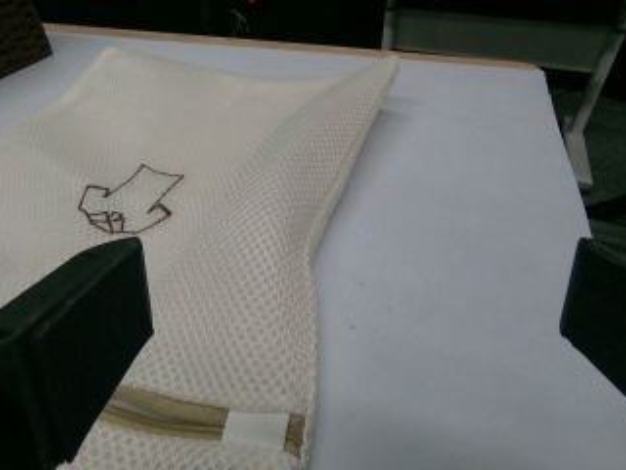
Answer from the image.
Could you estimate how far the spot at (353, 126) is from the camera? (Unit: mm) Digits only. 278
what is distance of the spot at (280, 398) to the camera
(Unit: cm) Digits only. 15.7
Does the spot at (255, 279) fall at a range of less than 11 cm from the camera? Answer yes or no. no
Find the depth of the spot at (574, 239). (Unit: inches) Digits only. 9.2
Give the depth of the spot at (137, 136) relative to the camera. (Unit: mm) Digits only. 322
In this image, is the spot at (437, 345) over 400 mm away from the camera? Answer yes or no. no
